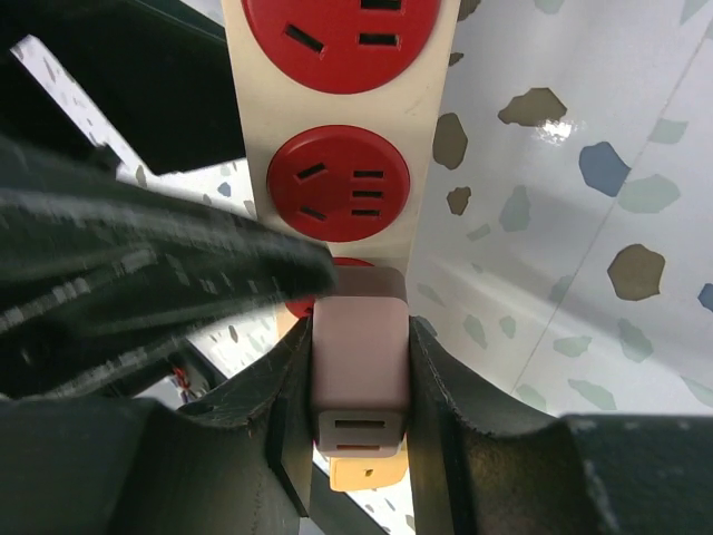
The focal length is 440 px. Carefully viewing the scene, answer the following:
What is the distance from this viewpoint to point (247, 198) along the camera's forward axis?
0.25 meters

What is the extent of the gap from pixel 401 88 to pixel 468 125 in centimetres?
5.5

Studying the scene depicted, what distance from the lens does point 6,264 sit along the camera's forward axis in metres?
0.09

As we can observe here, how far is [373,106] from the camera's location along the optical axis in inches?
3.76

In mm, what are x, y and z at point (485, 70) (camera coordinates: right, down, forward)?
(35, -60, 129)

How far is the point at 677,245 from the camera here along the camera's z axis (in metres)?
0.12

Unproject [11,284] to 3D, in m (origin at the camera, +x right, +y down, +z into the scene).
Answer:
(-0.072, 0.002, 0.088)

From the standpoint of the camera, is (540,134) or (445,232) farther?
(445,232)

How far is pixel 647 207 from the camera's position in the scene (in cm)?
11.7

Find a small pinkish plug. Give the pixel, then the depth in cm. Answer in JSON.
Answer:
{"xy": [359, 358], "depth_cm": 11.6}

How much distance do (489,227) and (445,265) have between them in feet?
0.09

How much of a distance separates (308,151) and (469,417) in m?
0.07

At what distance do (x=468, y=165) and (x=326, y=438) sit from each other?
9.8cm

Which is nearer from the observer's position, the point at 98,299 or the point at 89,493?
the point at 89,493

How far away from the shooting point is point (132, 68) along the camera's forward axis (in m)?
0.12

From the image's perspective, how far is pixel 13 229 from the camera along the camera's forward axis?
3.09 inches

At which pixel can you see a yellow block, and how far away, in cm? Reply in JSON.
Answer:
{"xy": [368, 474], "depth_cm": 15.6}

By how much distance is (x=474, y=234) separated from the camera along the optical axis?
159 millimetres

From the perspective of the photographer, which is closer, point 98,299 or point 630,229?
point 98,299
